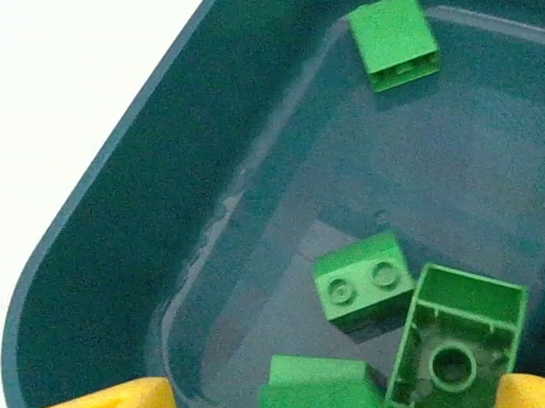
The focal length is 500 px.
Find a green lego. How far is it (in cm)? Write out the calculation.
Location: (398, 47)
Endpoints: (381, 0), (410, 80)
Size in the image = sqrt((410 - 381)^2 + (80 - 0)^2) = 85 px
True size ≈ 4.0 cm
Distance from the camera = focal length * true size / size in the image = 500 * 4.0 / 85 = 23.5 cm
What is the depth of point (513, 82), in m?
0.22
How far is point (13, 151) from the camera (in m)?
0.28
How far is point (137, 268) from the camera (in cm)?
19.8
